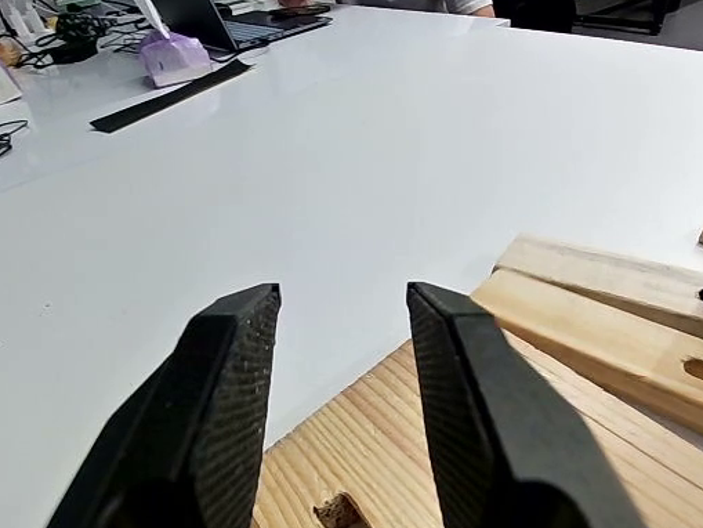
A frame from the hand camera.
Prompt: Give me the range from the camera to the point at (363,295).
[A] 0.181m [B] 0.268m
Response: [B]

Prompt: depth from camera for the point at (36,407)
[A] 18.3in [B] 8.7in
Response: [B]

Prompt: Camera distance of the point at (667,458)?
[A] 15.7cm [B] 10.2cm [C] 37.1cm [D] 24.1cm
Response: [A]

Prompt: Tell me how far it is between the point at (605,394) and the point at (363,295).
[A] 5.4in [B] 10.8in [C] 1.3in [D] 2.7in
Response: [A]

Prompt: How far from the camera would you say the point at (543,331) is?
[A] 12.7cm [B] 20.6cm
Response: [B]

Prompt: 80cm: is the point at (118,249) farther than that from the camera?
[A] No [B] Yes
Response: [A]

